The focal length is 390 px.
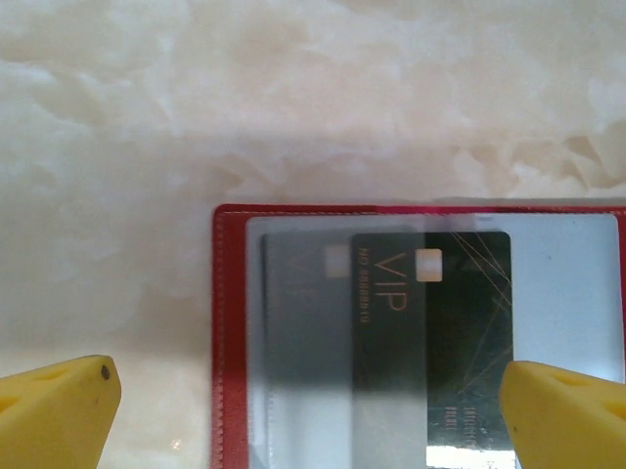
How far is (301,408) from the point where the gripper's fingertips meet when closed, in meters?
0.04

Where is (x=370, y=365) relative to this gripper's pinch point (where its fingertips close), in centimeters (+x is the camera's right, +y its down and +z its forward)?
(2.1, 0.9, 3.6)

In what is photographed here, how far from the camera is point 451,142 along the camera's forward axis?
0.14 m

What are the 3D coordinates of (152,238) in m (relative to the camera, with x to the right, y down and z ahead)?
(-0.056, 0.000, 0.140)

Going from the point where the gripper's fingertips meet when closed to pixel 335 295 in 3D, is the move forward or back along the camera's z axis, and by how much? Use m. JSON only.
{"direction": "forward", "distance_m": 0.038}

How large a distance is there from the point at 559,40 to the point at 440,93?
1.99 inches

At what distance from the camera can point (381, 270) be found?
0.432ft

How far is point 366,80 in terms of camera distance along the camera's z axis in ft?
0.47

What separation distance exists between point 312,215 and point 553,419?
0.09 metres

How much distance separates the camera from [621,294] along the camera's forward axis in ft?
0.44

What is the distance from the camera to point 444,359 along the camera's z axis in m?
0.13

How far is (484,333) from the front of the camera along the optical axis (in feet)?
0.43

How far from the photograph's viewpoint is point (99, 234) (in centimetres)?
14.0

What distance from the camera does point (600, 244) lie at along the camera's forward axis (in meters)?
0.14

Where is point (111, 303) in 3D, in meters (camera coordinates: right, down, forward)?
(-0.071, 0.024, 0.140)

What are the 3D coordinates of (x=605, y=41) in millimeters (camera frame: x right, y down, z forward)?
(114, -75, 145)

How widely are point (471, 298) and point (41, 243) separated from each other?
155mm

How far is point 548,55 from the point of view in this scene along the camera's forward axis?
144 millimetres

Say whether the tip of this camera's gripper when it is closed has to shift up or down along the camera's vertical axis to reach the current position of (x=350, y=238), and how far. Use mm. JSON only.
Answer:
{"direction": "up", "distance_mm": 34}

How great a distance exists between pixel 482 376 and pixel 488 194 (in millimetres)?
65

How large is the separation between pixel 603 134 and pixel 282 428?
16.0 cm
